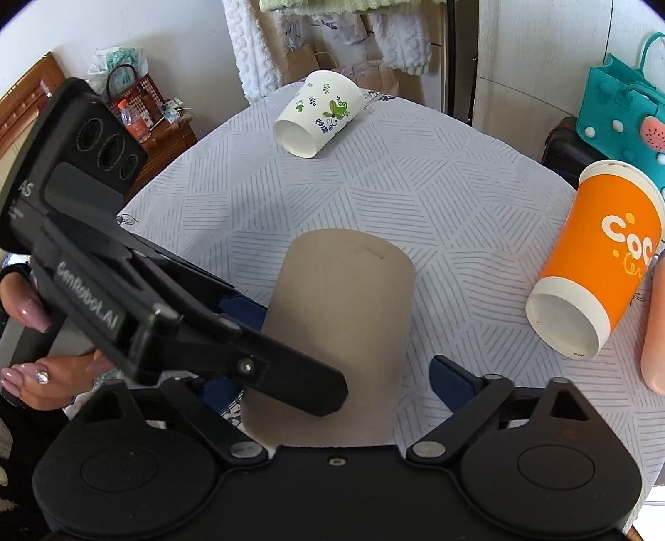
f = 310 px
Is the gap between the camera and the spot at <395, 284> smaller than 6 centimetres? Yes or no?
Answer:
No.
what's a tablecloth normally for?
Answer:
covering and protecting a table
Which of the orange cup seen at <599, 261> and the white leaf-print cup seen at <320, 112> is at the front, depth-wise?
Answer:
The orange cup.
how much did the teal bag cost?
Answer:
i can't tell the bag's price from a photo.
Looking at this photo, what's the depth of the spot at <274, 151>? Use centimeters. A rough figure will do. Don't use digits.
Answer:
Thirty-one centimetres.
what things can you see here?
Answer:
there are a few cups on a table with a patterned cloth, a black gripper, a teal bag and someone's hand.
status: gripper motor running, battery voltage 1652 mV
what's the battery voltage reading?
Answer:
1652 mV
